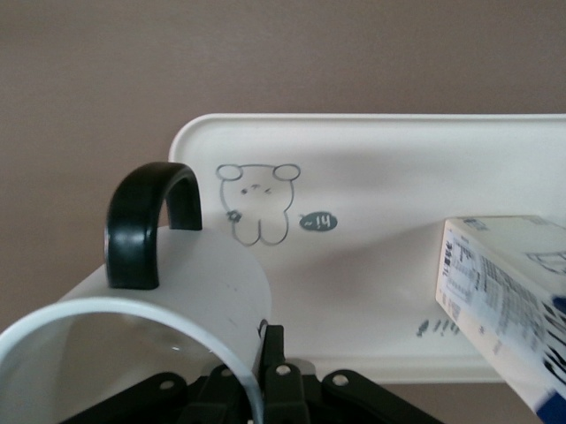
Depth to the tray floor at (256, 203), please. Use mm. Just the number. -> 253
Depth to the white cup at (203, 283), please. Use mm. Just the number. -> 120
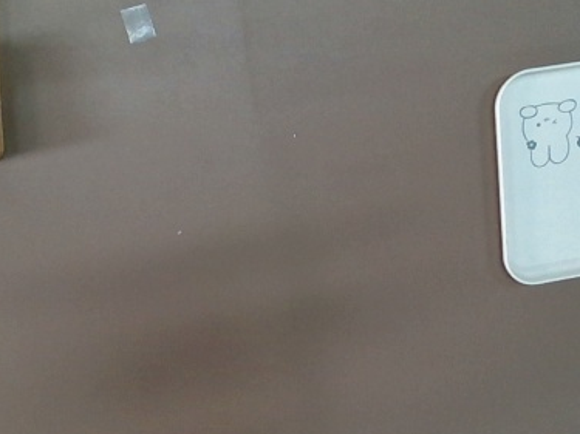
Depth to the spot at (39, 417), please. Use mm. Just the number. -> 589
Depth to the spot at (25, 357), please. Use mm. Just the number. -> 578
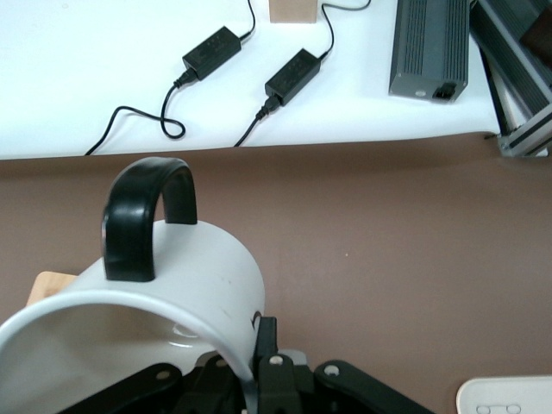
Depth to the cup at (147, 320), please. Use mm. Just the number. -> 189
Depth to the spot at (253, 298), please. Use mm. Just the number. -> 142
